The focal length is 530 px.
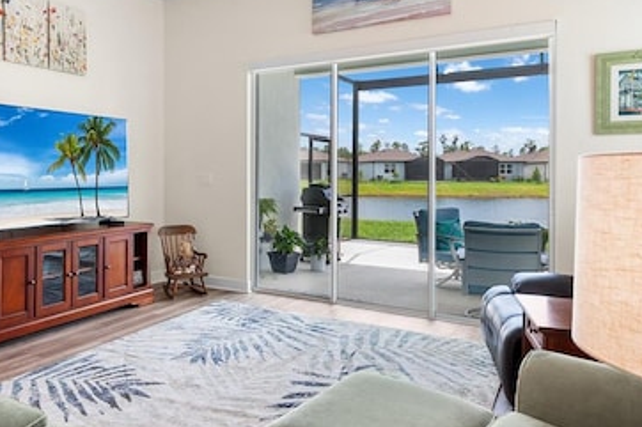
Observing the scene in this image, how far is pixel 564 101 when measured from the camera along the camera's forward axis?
3.97 metres

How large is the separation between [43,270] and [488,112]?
352 cm

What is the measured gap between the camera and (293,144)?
5.06 metres

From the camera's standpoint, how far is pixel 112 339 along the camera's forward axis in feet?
11.7

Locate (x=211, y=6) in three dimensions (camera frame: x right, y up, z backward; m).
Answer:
(-1.10, 2.10, -5.08)

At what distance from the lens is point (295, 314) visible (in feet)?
14.5

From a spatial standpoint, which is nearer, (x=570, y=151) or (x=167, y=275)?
(x=570, y=151)

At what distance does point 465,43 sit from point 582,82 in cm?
83

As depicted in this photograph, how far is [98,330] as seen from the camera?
3760 millimetres

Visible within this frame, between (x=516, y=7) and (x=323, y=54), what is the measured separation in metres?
1.54

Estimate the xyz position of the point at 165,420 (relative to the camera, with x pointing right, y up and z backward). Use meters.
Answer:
(-0.73, -0.96, -2.50)

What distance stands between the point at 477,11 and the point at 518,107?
0.79 m

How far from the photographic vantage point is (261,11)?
488 centimetres

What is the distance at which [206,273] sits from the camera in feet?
16.8

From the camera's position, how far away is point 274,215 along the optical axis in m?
5.23

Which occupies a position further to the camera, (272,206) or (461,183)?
(272,206)

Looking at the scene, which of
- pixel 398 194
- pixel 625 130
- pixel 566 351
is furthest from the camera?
pixel 398 194

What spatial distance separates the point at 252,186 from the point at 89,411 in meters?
2.93

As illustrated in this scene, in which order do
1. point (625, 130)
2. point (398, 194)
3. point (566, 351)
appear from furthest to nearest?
point (398, 194) → point (625, 130) → point (566, 351)

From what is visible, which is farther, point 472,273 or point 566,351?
point 472,273

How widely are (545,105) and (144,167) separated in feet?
11.8

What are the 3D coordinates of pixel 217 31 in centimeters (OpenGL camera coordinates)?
(-104, 184, -508)

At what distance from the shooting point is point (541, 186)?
4.18m
